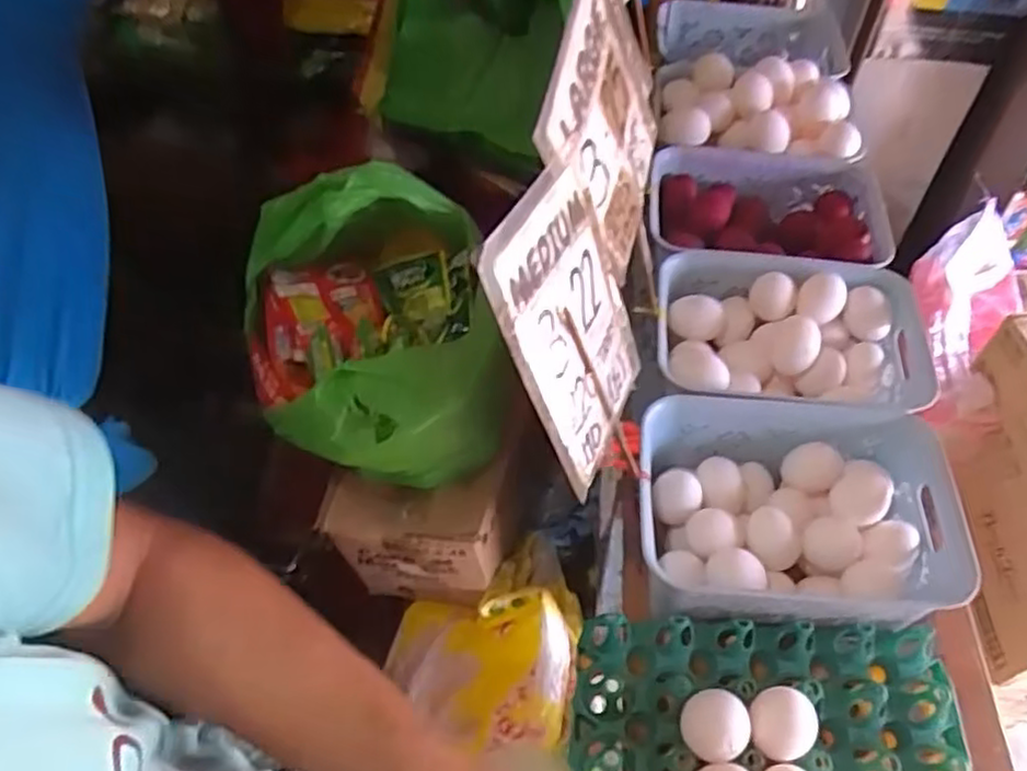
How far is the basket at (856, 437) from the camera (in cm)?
59.4
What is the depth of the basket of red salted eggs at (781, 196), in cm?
80.0
